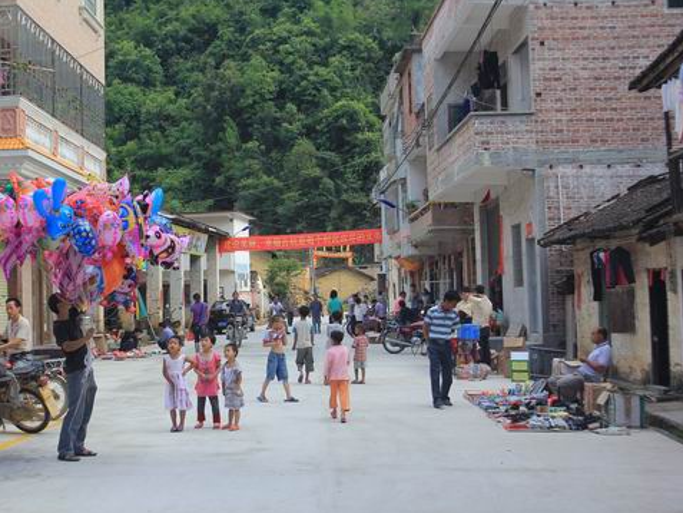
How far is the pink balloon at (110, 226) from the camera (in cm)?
984.4
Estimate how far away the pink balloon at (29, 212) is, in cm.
988.3
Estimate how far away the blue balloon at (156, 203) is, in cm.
1103.1
